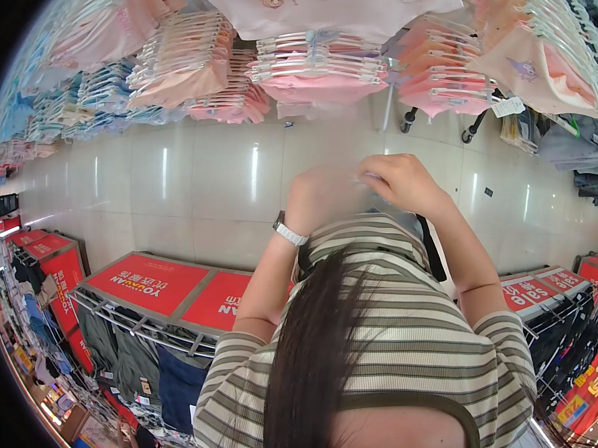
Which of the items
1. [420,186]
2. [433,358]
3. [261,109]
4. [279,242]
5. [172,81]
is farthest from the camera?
[261,109]

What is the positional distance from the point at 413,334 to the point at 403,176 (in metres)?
0.186

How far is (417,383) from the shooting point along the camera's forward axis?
0.143 m

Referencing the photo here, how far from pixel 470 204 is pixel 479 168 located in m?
0.293

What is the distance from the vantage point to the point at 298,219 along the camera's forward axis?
33.1 cm

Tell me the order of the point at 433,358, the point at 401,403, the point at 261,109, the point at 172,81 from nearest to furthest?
1. the point at 401,403
2. the point at 433,358
3. the point at 172,81
4. the point at 261,109

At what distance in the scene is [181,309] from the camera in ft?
2.990

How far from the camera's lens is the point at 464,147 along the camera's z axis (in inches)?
49.83

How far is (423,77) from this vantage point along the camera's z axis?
16.89 inches

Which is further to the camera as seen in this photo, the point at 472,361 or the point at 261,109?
the point at 261,109

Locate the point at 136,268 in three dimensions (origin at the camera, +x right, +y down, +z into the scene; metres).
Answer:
(-1.057, 0.286, 1.191)

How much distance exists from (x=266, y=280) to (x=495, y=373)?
340 millimetres

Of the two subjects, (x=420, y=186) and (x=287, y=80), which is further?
(x=287, y=80)

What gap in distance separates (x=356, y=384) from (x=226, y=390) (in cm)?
12.5

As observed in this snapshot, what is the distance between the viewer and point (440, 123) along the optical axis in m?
1.220

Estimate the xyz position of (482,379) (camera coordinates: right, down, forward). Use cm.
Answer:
(16.1, 14.8, 12.3)

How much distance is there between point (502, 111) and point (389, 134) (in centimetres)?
103.8

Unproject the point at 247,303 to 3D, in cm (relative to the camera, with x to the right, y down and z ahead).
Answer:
(-9.3, 14.0, 38.4)

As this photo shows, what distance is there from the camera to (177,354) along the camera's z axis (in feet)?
2.209

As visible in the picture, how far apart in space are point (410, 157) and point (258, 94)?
2.371 ft

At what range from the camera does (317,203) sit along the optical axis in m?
0.326

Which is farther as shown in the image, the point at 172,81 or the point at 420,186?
the point at 172,81

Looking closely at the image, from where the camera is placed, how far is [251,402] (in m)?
0.160
